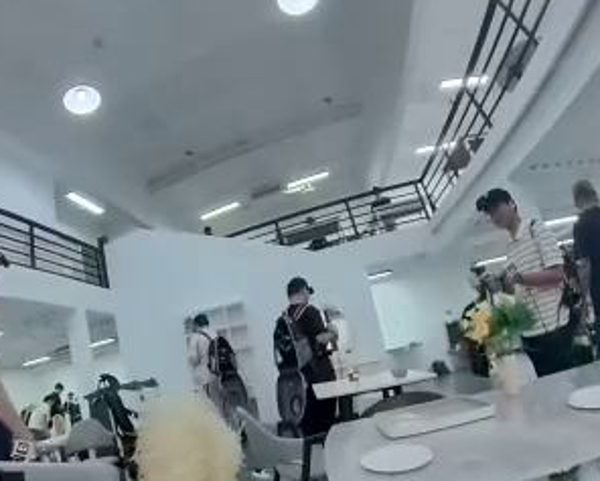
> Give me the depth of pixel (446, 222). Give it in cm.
About 548 centimeters
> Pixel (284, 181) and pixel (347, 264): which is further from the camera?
Pixel (284, 181)
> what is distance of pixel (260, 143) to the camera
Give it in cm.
About 634 centimeters
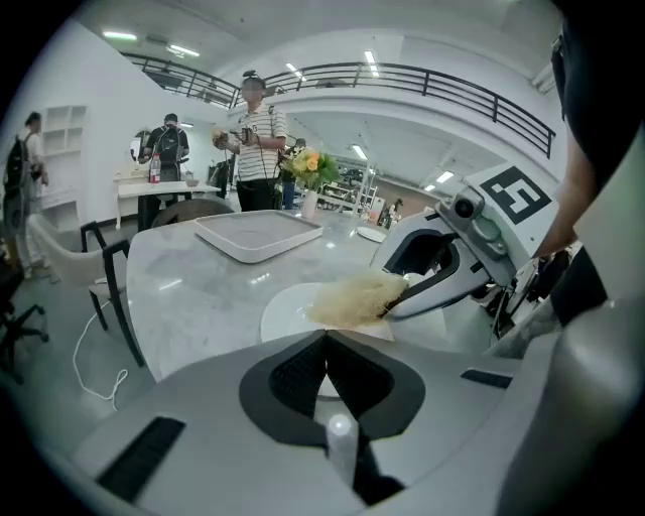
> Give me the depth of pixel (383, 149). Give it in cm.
About 354 centimeters
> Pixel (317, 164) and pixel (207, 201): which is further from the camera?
Pixel (207, 201)
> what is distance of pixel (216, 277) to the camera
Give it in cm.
About 20 centimeters
